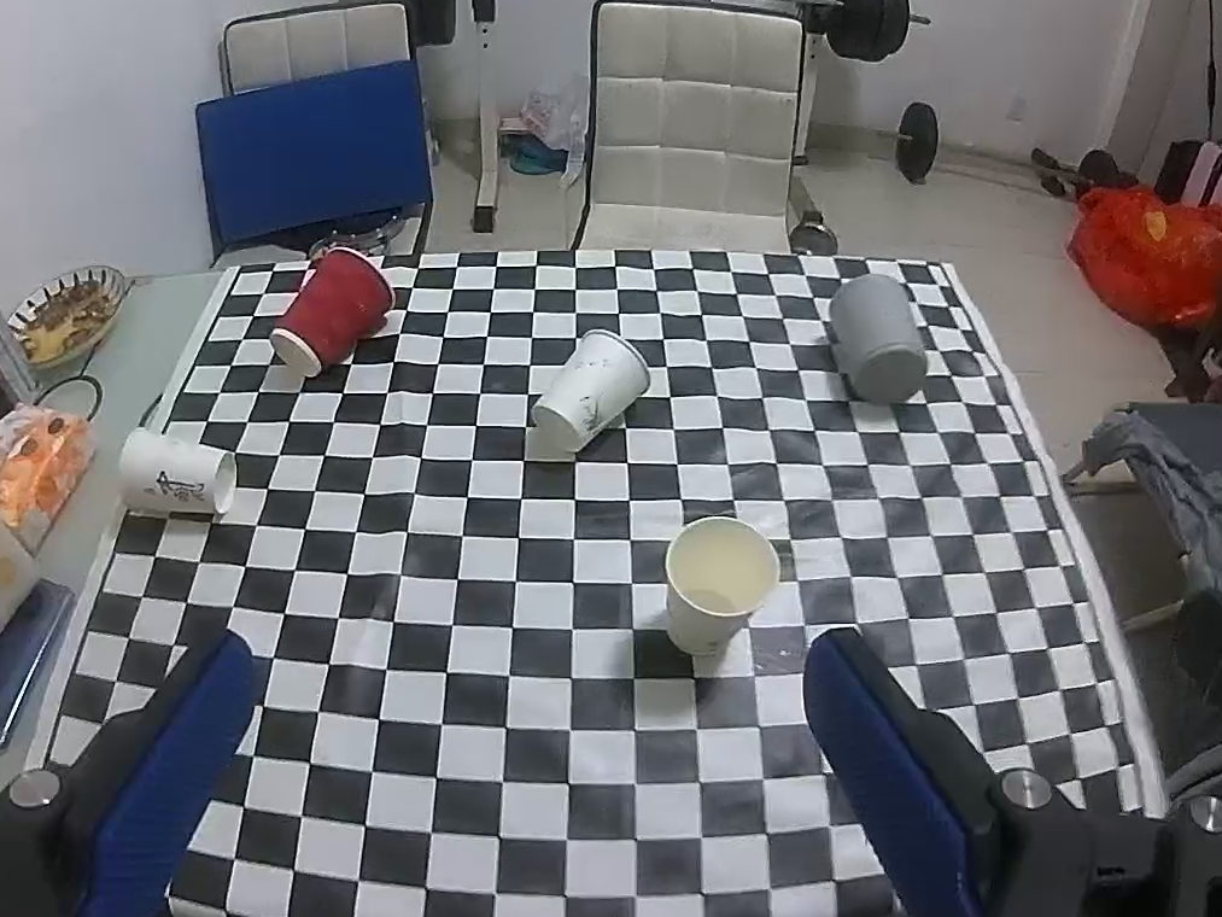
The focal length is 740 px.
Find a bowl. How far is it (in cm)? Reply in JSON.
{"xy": [70, 313], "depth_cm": 78.8}
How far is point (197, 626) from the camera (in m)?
0.531
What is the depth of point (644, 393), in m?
0.681
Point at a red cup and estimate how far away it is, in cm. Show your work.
Location: (331, 309)
Edge pixels: (298, 379), (367, 258)
Span in pixels = sqrt((367 - 298)**2 + (379 - 258)**2) = 139 px
Physical span ~ 13.5 cm
Depth = focal length * physical span / span in pixels = 740 * 13.5 / 139 = 71.9 cm
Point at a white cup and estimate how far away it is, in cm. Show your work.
Location: (589, 395)
Edge pixels: (543, 434), (631, 346)
Span in pixels = sqrt((631 - 543)**2 + (434 - 346)**2) = 124 px
Physical span ~ 10.5 cm
Depth = focal length * physical span / span in pixels = 740 * 10.5 / 124 = 62.7 cm
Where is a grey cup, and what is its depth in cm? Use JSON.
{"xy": [877, 339], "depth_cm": 62.5}
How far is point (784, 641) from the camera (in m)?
0.512
